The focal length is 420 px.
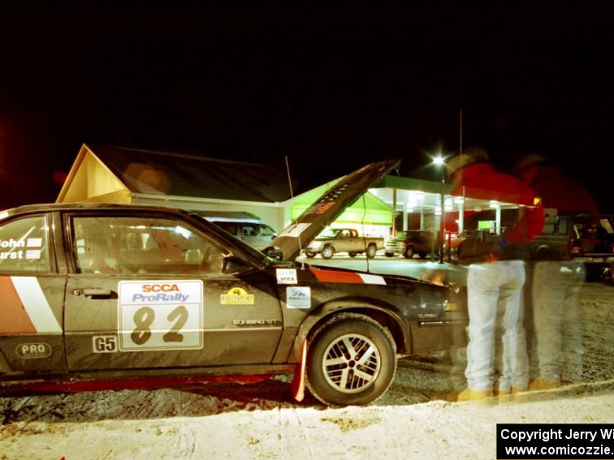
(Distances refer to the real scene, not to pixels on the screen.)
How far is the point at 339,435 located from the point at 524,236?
12.9ft

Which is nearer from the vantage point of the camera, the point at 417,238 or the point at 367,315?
the point at 367,315

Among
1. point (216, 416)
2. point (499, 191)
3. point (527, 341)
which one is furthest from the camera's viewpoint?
point (499, 191)

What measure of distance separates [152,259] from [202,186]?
17386mm

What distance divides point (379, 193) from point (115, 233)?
21.9 m

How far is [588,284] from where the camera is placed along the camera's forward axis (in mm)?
11755

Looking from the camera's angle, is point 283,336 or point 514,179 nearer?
point 283,336

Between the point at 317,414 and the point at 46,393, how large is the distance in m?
2.30

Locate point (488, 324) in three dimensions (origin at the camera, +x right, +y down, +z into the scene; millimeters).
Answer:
(1605, 841, 3772)

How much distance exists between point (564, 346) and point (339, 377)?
11.2 feet

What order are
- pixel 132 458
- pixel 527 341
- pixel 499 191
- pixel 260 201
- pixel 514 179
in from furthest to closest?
pixel 514 179 → pixel 499 191 → pixel 260 201 → pixel 527 341 → pixel 132 458

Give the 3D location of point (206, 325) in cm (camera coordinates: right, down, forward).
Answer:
(-74, 71, 313)

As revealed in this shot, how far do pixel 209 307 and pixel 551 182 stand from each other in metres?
53.0

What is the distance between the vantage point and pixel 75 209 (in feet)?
10.6

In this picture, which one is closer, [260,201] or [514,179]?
[260,201]

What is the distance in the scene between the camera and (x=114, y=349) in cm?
303

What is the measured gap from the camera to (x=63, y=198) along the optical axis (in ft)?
75.3

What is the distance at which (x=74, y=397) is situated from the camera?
11.8 ft

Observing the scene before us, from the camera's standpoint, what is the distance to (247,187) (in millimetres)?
22100

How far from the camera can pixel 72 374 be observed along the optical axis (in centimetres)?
303

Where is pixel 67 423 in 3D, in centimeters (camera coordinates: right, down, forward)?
(-173, 139, 302)

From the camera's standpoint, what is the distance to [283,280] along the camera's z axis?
330 cm

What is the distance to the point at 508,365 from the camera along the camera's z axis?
152 inches
